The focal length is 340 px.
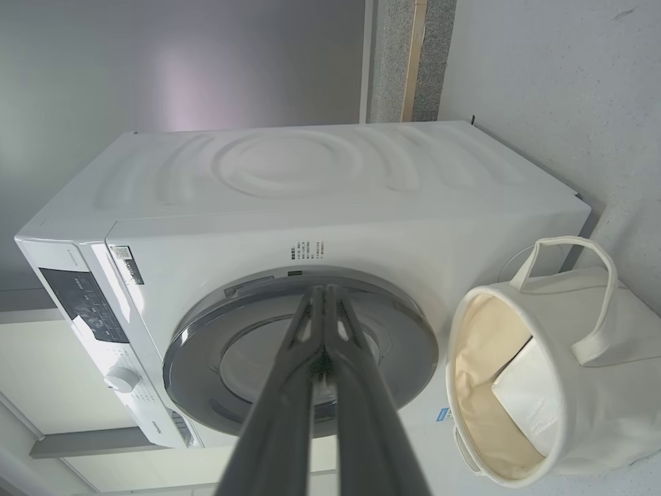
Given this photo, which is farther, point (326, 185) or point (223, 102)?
point (223, 102)

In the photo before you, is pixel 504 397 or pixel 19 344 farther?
pixel 19 344

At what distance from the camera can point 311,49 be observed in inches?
45.32

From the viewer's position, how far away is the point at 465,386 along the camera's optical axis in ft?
2.04

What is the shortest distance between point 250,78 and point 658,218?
1.16 m

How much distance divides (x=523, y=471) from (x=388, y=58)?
1072mm

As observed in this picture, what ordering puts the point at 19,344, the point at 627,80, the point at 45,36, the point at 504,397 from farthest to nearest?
the point at 19,344
the point at 45,36
the point at 504,397
the point at 627,80

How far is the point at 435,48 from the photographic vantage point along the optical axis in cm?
91.6

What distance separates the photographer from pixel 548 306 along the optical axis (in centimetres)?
41.5

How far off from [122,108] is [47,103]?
24.0 cm

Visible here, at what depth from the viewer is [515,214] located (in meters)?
0.49

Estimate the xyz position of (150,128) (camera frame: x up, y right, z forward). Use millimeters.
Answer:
(432, -649, 1199)

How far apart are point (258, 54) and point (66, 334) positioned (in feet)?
4.63

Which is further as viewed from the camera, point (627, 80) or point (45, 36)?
point (45, 36)

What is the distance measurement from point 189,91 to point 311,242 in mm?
993

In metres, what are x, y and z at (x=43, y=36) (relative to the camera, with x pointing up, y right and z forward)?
(0.665, -0.900, 1.002)

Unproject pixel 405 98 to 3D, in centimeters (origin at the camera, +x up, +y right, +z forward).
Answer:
(43.1, 21.6, 97.2)

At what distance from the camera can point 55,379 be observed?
5.223ft

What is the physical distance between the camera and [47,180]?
123.2 cm

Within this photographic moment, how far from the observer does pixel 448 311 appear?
0.59 meters

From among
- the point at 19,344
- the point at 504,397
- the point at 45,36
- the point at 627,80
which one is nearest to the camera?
the point at 627,80

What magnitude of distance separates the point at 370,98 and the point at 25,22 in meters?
1.12

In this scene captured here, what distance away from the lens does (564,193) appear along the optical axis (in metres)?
0.53
